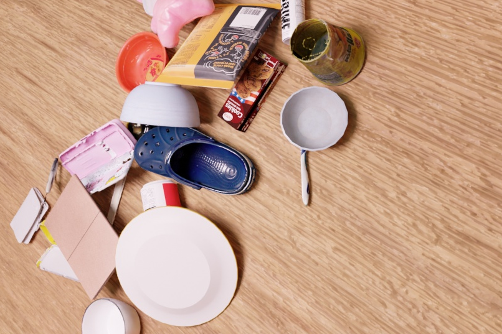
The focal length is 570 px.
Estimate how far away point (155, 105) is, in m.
1.012
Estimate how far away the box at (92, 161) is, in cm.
115.5
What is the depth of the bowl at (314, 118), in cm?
93.2
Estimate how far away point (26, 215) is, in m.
1.302
